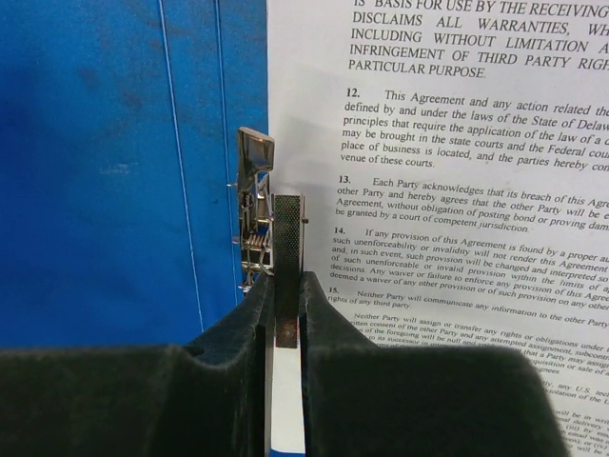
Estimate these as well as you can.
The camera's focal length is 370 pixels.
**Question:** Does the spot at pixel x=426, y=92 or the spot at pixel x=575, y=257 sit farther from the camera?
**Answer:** spot at pixel x=575, y=257

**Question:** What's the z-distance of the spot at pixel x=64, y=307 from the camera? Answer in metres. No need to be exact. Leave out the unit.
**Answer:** 0.20

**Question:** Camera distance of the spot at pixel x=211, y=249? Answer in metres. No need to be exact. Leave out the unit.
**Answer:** 0.17

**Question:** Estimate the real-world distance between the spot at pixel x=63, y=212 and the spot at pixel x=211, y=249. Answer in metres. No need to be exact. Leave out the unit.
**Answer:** 0.07

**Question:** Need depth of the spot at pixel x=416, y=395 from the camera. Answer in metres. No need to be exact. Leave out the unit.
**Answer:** 0.03

